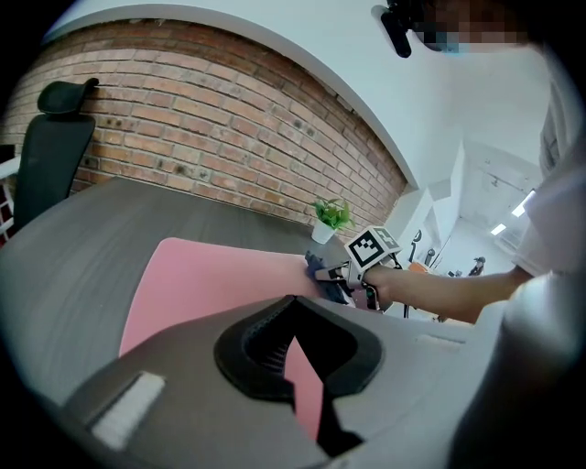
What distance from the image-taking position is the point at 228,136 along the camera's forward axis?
44.6 cm

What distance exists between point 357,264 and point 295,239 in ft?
1.11

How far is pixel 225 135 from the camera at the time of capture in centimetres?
43.8

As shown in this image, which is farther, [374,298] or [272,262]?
[272,262]

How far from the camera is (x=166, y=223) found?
0.913ft

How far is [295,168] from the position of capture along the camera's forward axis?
61.7 cm

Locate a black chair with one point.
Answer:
(50,147)

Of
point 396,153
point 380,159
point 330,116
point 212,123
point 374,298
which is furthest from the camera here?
point 380,159

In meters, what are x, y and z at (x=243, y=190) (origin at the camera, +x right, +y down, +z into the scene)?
(-0.226, -0.173, 0.574)

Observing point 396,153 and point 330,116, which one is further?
point 396,153

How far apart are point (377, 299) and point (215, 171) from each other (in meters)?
0.66

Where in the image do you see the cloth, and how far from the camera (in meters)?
(314, 267), 0.355 meters

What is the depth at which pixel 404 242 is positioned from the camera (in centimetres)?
112.0

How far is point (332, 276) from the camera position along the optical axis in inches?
11.36

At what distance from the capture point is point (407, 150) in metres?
0.66

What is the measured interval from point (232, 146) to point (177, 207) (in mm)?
310

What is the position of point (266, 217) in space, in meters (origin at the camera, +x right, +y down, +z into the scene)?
(-0.127, -0.059, 0.630)

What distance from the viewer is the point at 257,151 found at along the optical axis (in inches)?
20.42

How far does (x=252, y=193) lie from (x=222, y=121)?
32.4 cm
